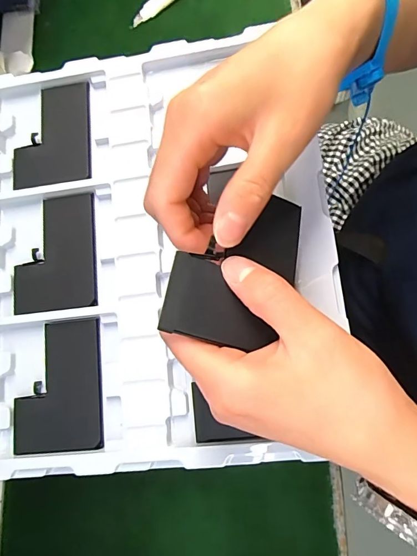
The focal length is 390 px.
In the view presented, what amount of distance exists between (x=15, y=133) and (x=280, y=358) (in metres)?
0.295

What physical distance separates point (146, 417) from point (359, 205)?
372mm

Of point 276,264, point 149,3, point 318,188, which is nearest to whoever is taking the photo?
point 276,264

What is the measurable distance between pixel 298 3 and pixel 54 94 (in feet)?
0.921

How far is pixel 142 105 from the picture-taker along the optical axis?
306 mm

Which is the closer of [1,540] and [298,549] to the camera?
[298,549]

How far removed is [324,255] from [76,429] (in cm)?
21.2

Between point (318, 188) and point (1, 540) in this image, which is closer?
point (318, 188)

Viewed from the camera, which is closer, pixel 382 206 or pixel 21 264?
pixel 21 264

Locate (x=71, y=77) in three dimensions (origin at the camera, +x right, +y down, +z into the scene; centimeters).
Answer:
(-11.4, -16.6, 32.3)

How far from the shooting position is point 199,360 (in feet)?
0.569

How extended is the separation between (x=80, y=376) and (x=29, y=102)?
0.233 meters

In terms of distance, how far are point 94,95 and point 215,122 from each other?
0.199 meters

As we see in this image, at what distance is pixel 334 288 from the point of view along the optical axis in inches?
10.30

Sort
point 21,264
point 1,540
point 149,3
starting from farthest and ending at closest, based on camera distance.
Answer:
1. point 149,3
2. point 1,540
3. point 21,264

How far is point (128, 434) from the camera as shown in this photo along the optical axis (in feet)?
0.858

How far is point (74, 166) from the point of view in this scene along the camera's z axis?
0.310m

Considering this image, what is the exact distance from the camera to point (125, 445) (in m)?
0.260

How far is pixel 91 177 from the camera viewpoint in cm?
30.4

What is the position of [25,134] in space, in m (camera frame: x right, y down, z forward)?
(-0.153, -0.119, 0.323)

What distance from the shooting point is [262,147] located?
17.6cm

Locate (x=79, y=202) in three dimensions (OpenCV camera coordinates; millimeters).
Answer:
(-102, -59, 306)

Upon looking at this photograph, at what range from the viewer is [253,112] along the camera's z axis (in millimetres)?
173
